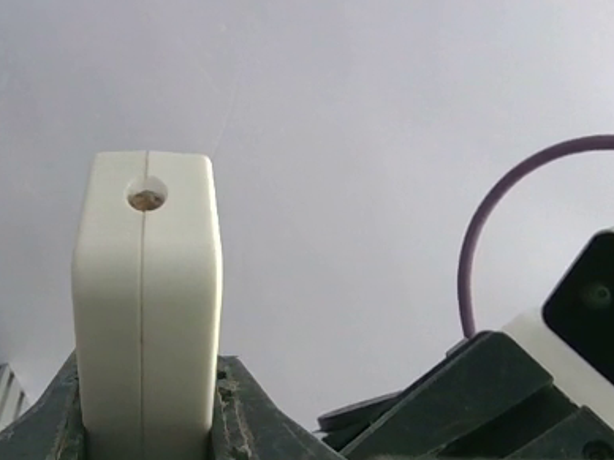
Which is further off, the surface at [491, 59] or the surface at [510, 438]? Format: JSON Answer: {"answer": "surface at [491, 59]"}
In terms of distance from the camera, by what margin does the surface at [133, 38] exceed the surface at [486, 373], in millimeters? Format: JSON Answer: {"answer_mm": 479}
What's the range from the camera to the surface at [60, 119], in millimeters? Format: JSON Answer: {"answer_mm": 703}
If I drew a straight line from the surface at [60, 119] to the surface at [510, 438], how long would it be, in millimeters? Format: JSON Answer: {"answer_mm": 613}
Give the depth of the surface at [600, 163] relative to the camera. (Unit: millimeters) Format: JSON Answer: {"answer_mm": 865}
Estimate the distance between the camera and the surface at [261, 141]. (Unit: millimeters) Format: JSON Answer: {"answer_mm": 763}
